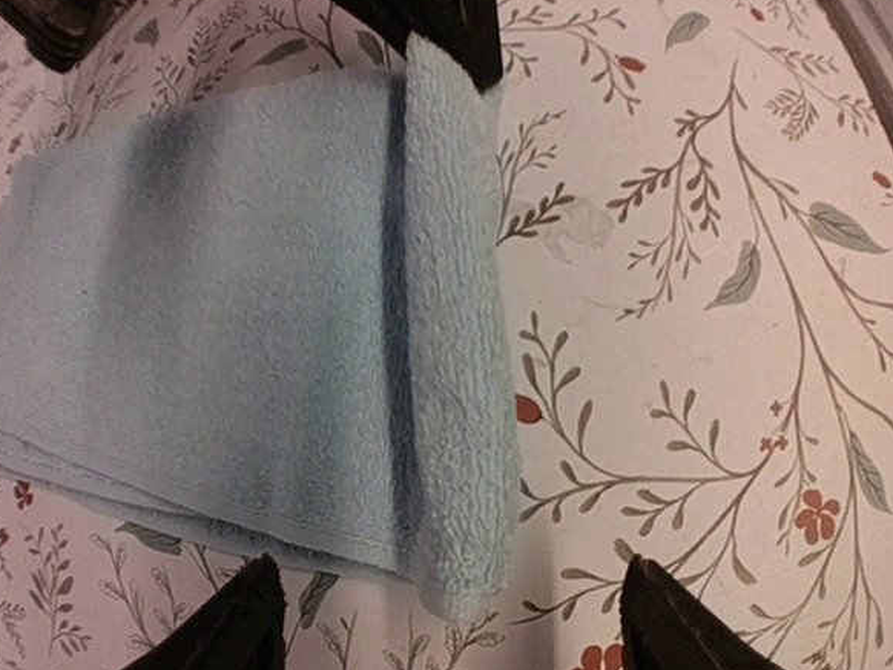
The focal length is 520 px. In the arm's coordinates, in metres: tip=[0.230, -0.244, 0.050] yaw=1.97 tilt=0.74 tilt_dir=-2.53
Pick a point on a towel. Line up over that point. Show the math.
Towel: pixel (238, 336)
Spot straight below the gripper: (468, 572)
Gap right in the image ~ -0.077 m
Gap up in the image ~ 0.064 m
Image right, in the arm's axes = (cos(yaw), sin(yaw)) = (cos(1.97), sin(1.97)) = (-0.389, 0.921)
Image up, in the arm's axes = (-sin(yaw), cos(yaw)) = (-0.921, -0.389)
Move = gap right * image right + gap up * image up = -0.077 * (-0.389, 0.921) + 0.064 * (-0.921, -0.389) = (-0.029, -0.096) m
Target = tip + move = (0.230, -0.244) + (-0.029, -0.096) = (0.201, -0.340) m
Distance to move = sqrt((-0.029)**2 + (-0.096)**2) = 0.100 m
Lined up already (within 0.02 m)? 0.100 >= 0.02, so no
